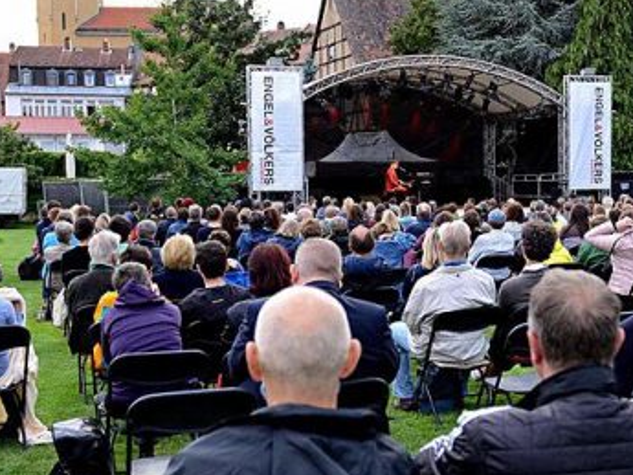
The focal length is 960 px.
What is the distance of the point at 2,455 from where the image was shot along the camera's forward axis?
6.17 m

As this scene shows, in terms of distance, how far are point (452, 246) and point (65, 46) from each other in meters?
77.9

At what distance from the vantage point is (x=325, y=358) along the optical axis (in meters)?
2.18

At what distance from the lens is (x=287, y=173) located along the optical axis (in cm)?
1857

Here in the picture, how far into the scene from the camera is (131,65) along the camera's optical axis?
235 ft

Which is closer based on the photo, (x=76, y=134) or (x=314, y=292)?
(x=314, y=292)

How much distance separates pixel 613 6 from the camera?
28.3 metres

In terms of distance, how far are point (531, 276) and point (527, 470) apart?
14.3ft

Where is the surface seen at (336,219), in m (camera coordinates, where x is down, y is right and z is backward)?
(-0.21, 0.24, -11.02)

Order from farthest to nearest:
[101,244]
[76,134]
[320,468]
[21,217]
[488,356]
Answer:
[76,134], [21,217], [101,244], [488,356], [320,468]

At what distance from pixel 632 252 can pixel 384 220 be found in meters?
2.99

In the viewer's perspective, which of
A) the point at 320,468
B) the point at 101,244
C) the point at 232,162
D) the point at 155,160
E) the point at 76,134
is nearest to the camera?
the point at 320,468

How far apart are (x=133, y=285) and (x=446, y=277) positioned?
2242 mm

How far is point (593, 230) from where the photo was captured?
9.61m

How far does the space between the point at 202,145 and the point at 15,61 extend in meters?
50.8

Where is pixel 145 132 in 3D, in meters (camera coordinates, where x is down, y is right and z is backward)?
(-2.28, -3.71, -21.29)

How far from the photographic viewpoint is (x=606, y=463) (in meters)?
2.35

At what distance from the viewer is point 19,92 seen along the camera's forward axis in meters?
68.2

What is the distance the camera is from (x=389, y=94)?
86.1 ft

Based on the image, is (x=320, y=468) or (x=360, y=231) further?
(x=360, y=231)

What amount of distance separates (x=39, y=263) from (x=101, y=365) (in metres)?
10.7

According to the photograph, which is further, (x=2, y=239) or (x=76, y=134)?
(x=76, y=134)

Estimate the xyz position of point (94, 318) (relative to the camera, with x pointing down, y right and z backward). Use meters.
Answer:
(0.57, -1.56, -6.88)
